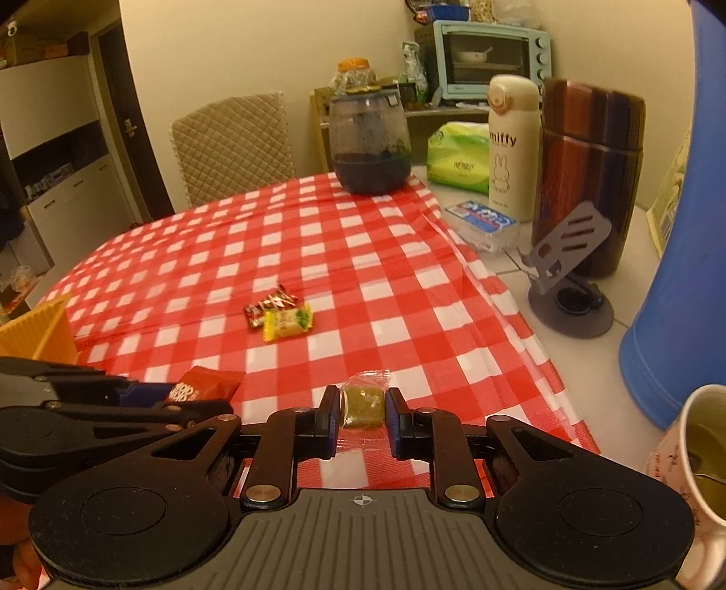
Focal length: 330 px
The range from the camera to the surface at (359, 572) is 0.04 metres.
The Euclidean distance from the surface at (593, 104) to the surface at (217, 536) measures 0.36 metres.
The camera depth at the surface at (266, 127) is 1.04 metres.
Comparing how far the surface at (361, 369) and the surface at (296, 185) are from the camera, the nearer is the surface at (361, 369).
